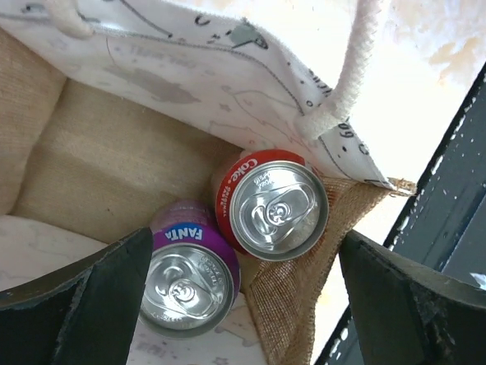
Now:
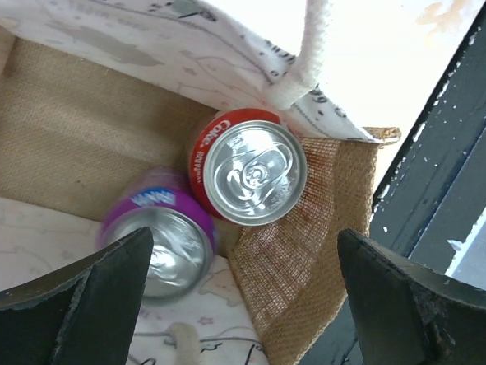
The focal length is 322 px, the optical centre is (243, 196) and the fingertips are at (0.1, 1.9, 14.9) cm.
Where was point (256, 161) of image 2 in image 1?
[280, 199]
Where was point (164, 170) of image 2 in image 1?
[189, 203]
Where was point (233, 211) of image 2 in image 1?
[255, 246]
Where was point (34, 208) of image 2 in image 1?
[65, 234]
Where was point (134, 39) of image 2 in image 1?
[180, 78]
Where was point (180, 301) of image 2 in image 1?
[197, 339]
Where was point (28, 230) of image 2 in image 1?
[58, 255]
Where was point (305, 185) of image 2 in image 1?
[325, 226]
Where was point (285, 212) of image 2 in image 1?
[304, 250]
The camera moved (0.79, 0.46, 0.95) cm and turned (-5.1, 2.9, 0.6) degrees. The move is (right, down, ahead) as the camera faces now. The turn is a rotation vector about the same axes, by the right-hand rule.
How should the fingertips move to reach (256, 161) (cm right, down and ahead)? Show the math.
Match in image 1: (280, 199)
Lens distortion: small
Corrected for the turn = (280, 199) rotated by (5.1, -2.9, -0.6) degrees = (264, 170)
Shift in y = 170 - 161 = 9 px, too small to triangulate
Depth by eye ≈ 16.0 cm
Right of the camera = (x - centre x) × depth / focal length = (256 - 243) × 16.0 / 322 = 0.6 cm
Down from the camera = (y - centre y) × depth / focal length = (161 - 196) × 16.0 / 322 = -1.7 cm
Offset = (right, down, depth) - fingertips = (0.6, -1.7, 16.0) - (0.1, 1.9, 14.9) = (0.5, -3.6, 1.1) cm
Would closing now pinch that exact spot? no
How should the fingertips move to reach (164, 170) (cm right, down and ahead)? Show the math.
Match in image 1: (189, 203)
Lens distortion: too large to triangulate
Depth by eye ≈ 24.0 cm
Right of the camera = (x - centre x) × depth / focal length = (164 - 243) × 24.0 / 322 = -5.9 cm
Down from the camera = (y - centre y) × depth / focal length = (170 - 196) × 24.0 / 322 = -1.9 cm
Offset = (right, down, depth) - fingertips = (-5.9, -1.9, 24.0) - (0.1, 1.9, 14.9) = (-6.0, -3.8, 9.1) cm
Would closing now pinch that exact spot? no
